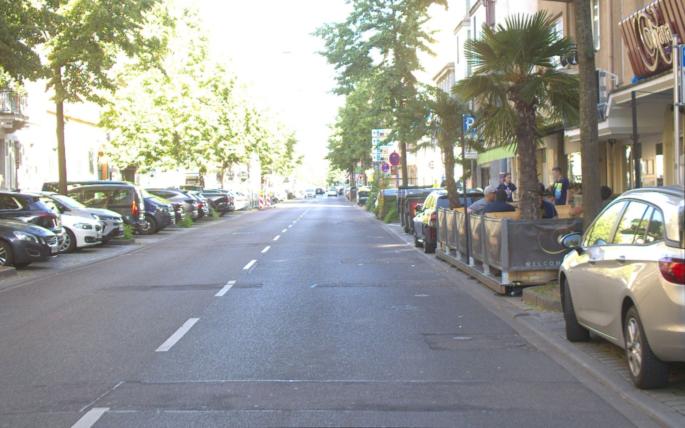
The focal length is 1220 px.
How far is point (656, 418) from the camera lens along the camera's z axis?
26.7 feet

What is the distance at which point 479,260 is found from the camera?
798 inches

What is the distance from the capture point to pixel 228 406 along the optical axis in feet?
27.6

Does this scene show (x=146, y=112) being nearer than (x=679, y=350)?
No

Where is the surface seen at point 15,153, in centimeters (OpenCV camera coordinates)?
(-1268, -218, 4767)

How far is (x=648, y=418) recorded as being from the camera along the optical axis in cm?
819

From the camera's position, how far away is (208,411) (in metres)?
8.29

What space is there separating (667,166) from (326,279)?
10.7 meters

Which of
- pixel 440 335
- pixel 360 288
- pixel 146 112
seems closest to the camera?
pixel 440 335

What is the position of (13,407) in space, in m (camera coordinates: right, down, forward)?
(-2.28, 1.38, 8.54)

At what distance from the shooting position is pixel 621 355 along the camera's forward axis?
1070cm

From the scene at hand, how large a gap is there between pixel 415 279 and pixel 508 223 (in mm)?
2801

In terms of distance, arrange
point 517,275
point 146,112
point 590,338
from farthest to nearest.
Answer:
point 146,112, point 517,275, point 590,338

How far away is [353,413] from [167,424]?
1.23 m

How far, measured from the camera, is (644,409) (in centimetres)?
850

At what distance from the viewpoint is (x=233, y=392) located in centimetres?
902

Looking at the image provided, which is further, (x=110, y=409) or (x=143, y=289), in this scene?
(x=143, y=289)

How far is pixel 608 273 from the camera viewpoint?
9966 mm

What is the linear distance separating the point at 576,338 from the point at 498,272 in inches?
254

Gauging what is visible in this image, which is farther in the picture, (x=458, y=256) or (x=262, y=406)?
(x=458, y=256)

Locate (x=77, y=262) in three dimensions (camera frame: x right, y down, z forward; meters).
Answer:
(-5.57, 1.12, 25.91)

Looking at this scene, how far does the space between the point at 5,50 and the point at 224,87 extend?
37.3 metres

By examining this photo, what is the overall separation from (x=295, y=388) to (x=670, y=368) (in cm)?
276
